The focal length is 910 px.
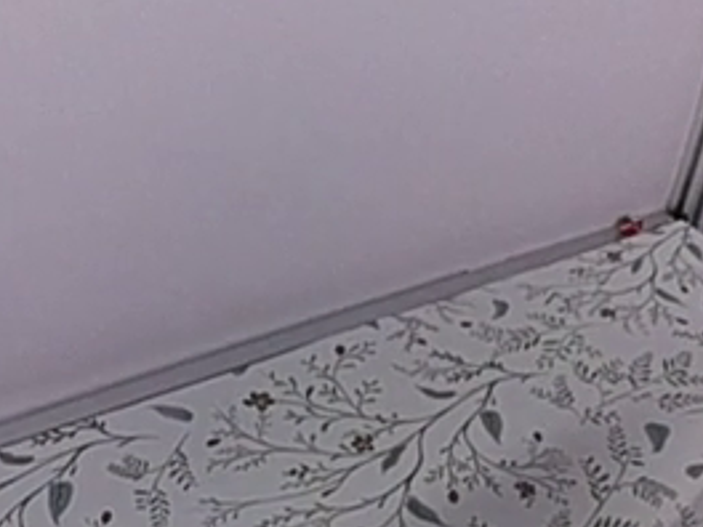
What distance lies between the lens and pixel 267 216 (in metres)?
0.615

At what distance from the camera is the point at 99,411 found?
56.8 centimetres

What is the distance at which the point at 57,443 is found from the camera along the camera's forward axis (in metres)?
0.540

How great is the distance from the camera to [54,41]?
1.529 ft

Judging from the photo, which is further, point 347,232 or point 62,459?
point 347,232

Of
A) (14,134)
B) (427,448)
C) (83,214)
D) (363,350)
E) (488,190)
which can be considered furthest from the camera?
(488,190)

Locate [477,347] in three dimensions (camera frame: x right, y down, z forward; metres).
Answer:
(0.093, 0.062, 0.662)

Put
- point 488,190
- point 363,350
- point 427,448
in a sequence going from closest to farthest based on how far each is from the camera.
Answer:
point 427,448 < point 363,350 < point 488,190

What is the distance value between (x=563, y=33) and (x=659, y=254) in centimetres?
23.7

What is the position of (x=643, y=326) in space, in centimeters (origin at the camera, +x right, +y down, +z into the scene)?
(23.4, 4.9, 70.3)

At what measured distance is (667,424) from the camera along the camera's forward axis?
1.986 ft

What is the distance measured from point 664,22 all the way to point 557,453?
410 mm

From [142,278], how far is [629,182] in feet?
1.624

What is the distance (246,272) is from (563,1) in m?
0.317

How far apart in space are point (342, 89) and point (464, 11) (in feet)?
0.352

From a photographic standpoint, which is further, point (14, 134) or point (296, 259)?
point (296, 259)

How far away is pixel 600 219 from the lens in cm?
85.4

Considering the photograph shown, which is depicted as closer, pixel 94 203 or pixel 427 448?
pixel 94 203

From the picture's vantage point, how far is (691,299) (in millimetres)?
743

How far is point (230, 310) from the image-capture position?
0.641 metres

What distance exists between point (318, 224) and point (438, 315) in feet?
0.393

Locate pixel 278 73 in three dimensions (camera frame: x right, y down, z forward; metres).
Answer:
(-0.047, -0.119, 0.561)

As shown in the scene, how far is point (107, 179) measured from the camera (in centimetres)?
52.9
